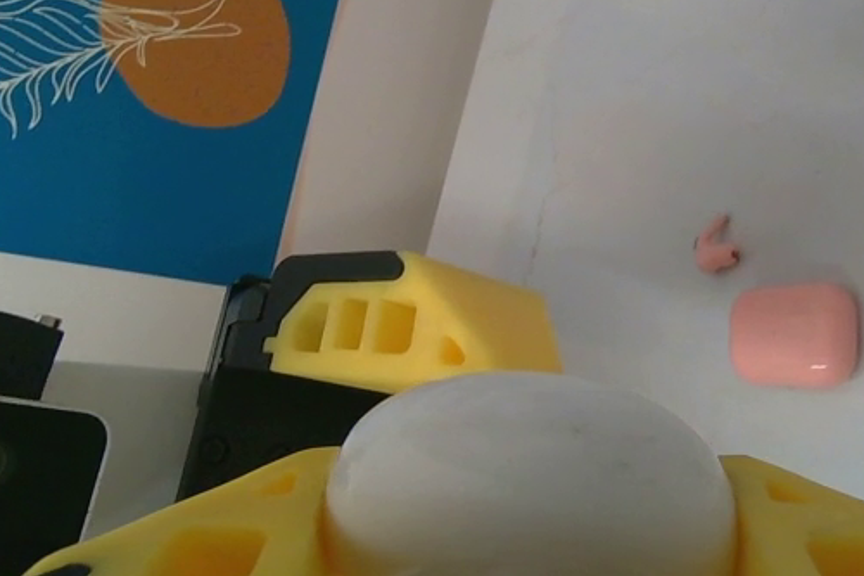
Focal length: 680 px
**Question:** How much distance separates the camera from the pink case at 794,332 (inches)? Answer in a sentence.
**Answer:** The range from the camera to the pink case at 794,332 is 11.2 in.

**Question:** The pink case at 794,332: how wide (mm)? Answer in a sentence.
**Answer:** The width across the pink case at 794,332 works out to 54 mm.

